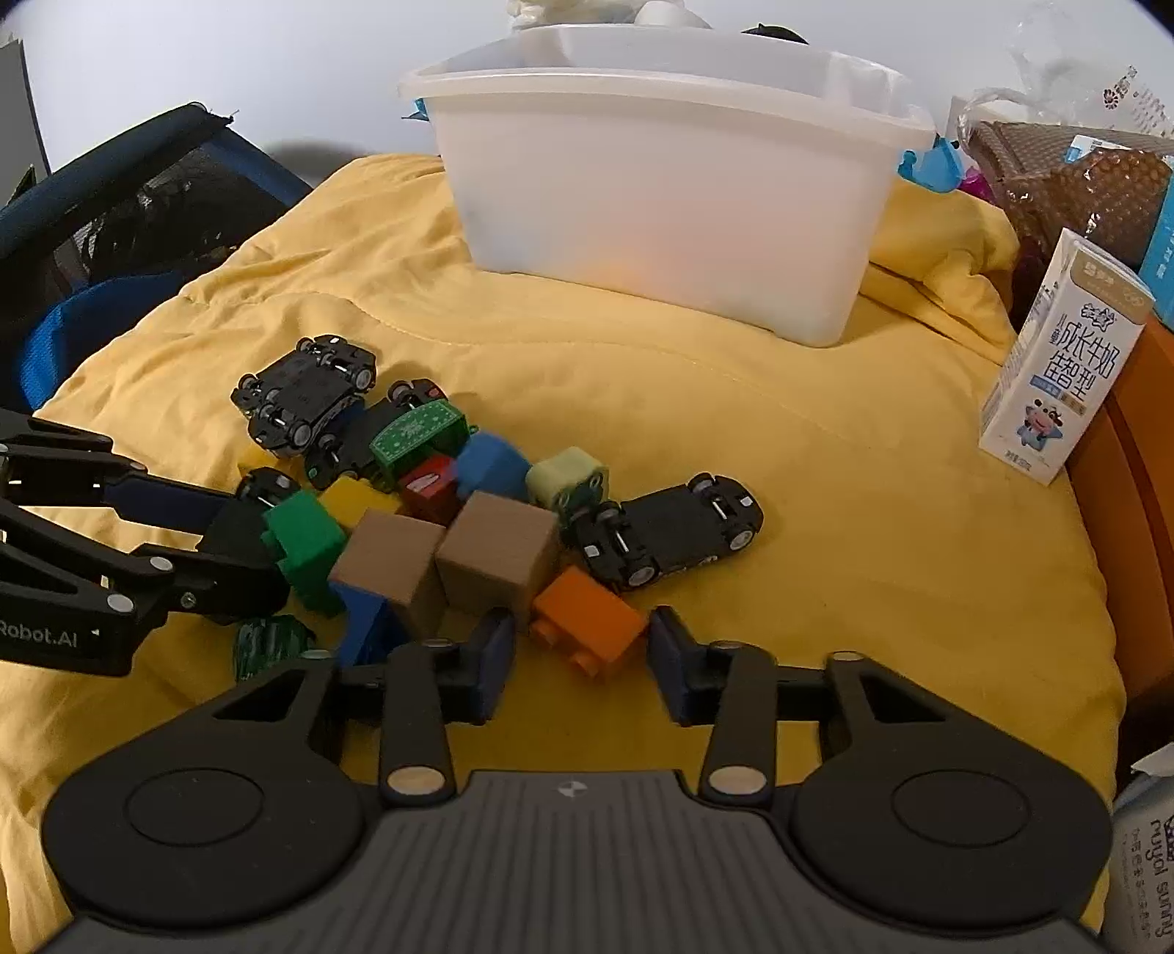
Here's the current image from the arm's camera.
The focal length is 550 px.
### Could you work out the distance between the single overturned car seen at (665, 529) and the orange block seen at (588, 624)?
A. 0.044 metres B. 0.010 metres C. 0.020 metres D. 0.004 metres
A. 0.044 metres

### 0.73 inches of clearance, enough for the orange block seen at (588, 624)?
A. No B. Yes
A. No

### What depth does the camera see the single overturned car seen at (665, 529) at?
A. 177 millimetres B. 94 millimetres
A. 177 millimetres

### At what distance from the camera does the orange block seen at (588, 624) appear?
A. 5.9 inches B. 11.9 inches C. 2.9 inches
A. 5.9 inches

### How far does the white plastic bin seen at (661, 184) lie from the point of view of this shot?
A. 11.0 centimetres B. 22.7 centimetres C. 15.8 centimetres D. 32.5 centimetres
B. 22.7 centimetres

